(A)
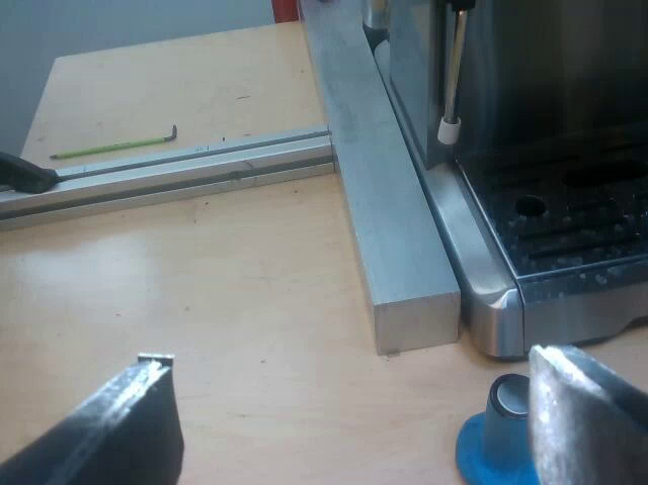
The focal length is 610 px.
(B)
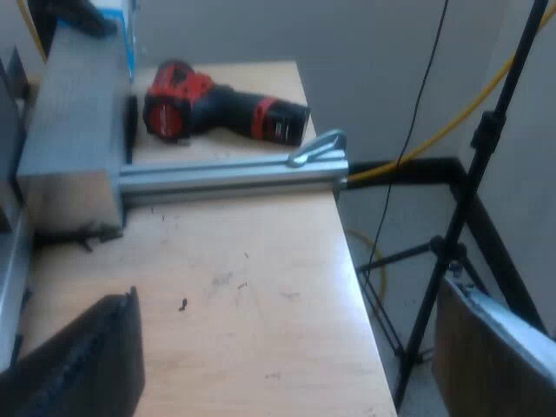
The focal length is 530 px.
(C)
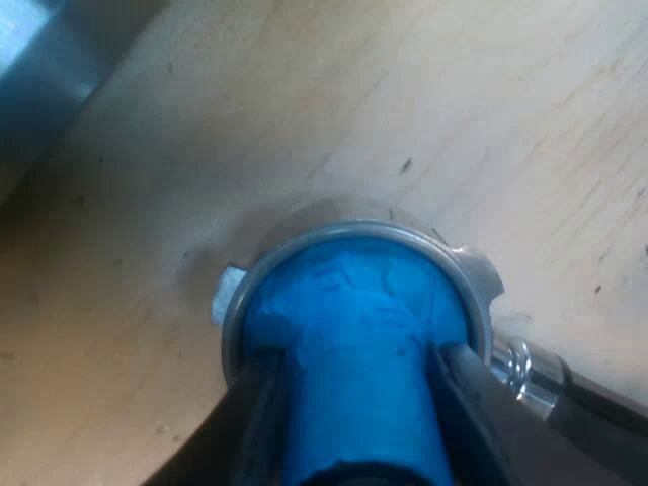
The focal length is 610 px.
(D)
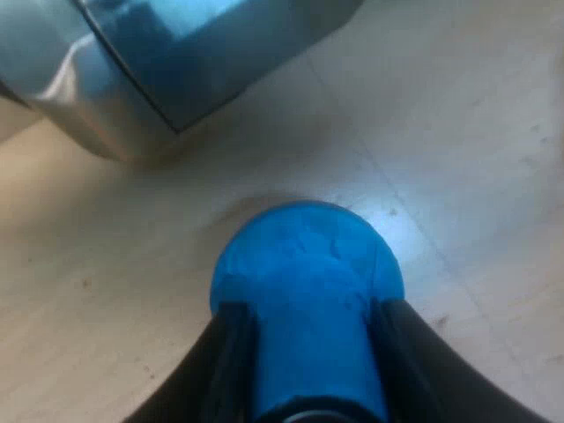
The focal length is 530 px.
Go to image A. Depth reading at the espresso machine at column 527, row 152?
0.414 m
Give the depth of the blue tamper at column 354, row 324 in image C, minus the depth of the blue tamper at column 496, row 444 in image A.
-0.188 m
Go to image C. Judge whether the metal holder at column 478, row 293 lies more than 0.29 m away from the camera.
No
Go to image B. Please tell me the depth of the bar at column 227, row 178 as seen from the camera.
0.572 m
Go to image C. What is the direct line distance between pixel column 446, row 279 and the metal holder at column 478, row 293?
0.010 m
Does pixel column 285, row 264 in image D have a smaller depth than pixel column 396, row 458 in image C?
No
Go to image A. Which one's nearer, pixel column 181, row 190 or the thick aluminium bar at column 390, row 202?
The thick aluminium bar at column 390, row 202
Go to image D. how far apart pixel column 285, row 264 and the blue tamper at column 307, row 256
0.005 m
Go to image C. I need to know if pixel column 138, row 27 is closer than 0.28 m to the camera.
Yes
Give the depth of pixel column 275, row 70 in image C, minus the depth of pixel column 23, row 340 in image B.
-0.292 m
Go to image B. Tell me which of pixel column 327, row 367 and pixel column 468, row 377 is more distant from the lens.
Pixel column 327, row 367
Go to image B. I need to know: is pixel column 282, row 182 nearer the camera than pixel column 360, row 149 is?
Yes
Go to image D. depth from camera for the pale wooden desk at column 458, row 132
0.171 m
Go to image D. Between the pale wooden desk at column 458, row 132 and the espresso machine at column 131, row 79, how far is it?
0.104 m
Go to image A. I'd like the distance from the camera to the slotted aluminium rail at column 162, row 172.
0.485 m
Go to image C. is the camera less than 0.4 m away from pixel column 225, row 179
Yes
